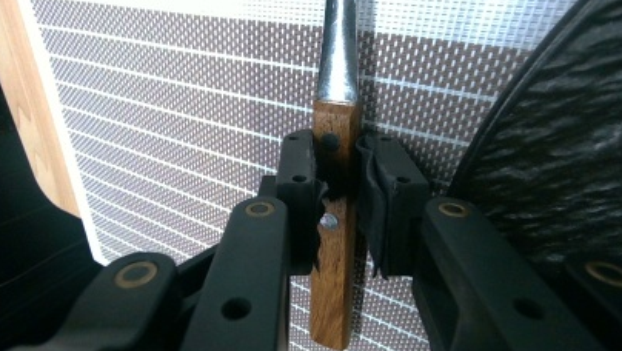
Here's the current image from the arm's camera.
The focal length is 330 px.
Camera-to-spot at pixel column 379, row 33 range?
Answer: about 85 millimeters
how far apart the spot at pixel column 439, row 316 and the spot at pixel column 85, row 177
Answer: about 197 millimeters
The spot at pixel column 439, row 316 or the fork at column 336, row 219: which one is farther away from the camera?
Answer: the fork at column 336, row 219
What's the depth to the spot at pixel column 621, row 77?
Answer: about 54 millimeters
